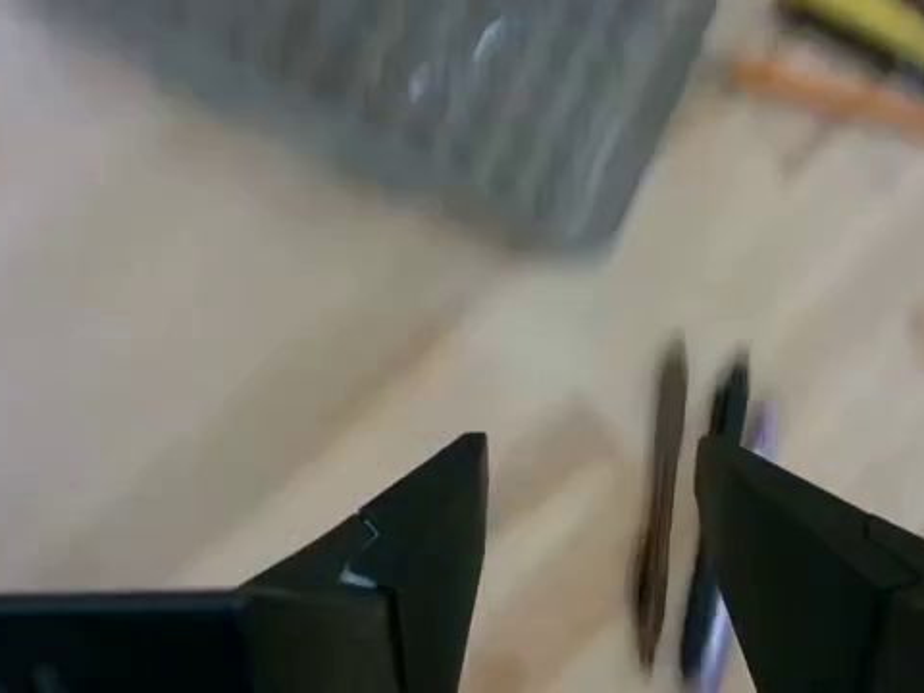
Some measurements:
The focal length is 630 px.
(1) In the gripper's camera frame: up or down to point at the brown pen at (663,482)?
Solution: down
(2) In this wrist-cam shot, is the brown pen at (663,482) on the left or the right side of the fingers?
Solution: right
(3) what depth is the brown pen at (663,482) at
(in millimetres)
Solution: 260
